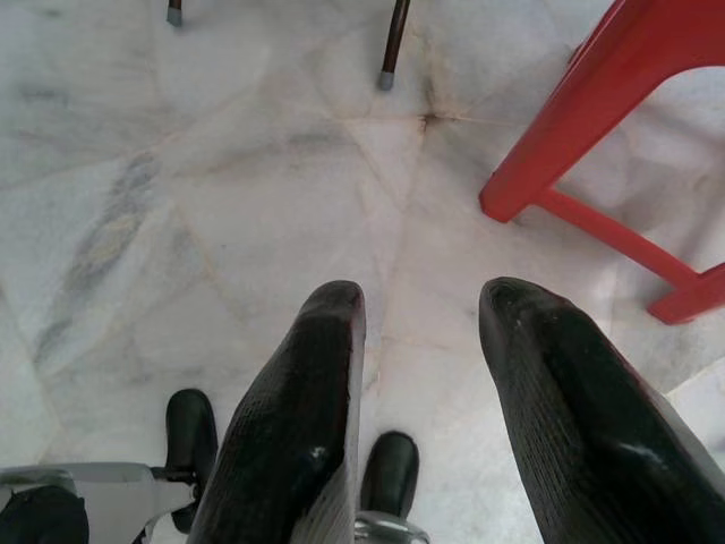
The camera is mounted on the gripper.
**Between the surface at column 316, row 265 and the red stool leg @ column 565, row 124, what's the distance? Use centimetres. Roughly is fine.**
~40 centimetres

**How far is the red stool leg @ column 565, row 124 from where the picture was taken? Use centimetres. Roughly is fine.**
Approximately 47 centimetres.

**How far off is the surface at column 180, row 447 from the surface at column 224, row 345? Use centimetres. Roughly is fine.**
That's roughly 15 centimetres.

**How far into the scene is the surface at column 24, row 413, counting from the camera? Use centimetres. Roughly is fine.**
Depth: 71 centimetres.

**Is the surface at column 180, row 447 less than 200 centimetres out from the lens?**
Yep.

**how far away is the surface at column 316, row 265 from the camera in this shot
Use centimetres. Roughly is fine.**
Approximately 72 centimetres.

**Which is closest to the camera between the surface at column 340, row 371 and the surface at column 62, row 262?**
The surface at column 340, row 371 is in front.

